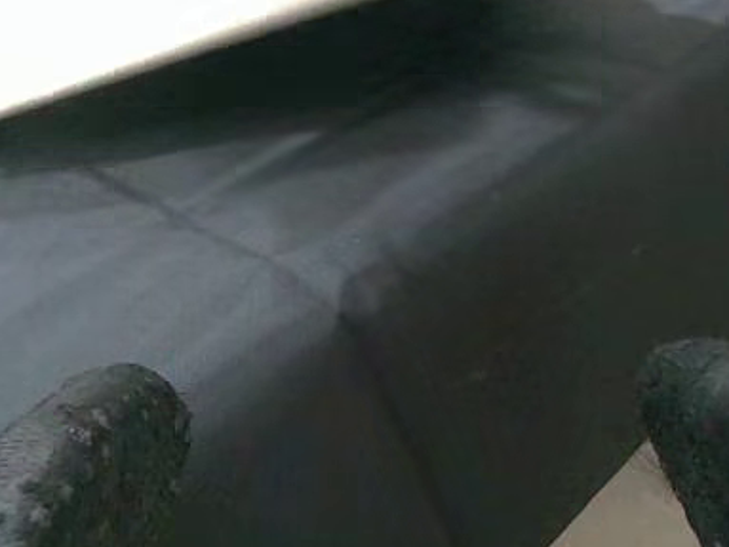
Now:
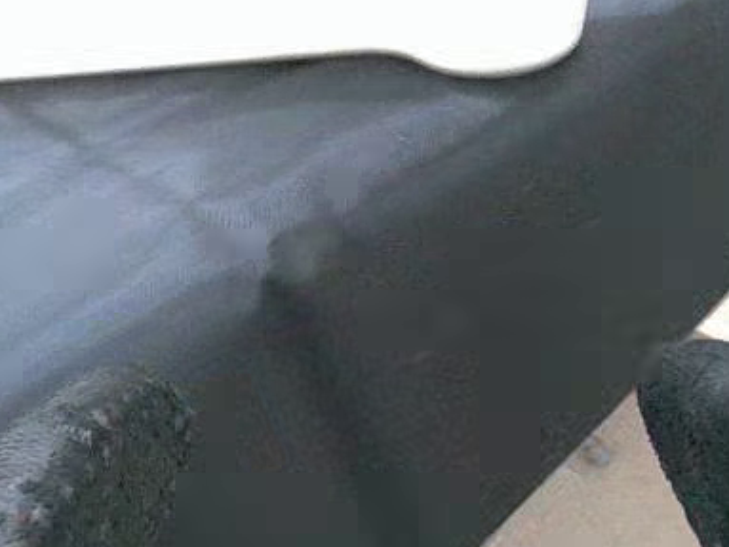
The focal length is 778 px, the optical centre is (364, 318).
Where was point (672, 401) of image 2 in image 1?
on the gripper
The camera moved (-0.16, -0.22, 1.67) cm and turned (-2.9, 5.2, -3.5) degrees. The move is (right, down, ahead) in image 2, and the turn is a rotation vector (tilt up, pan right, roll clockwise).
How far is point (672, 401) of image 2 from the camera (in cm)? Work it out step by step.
Match in image 1: it moves with the camera, so can't triangulate
Depth ~ 9.3 cm
